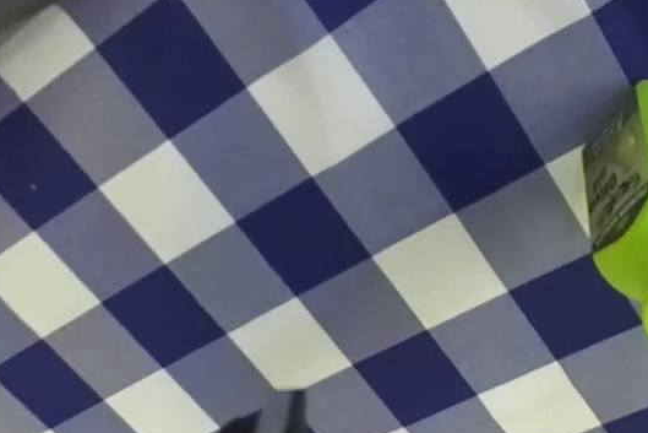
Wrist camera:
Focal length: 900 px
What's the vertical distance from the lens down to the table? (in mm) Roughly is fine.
324 mm
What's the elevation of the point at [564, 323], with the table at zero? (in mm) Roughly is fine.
0 mm
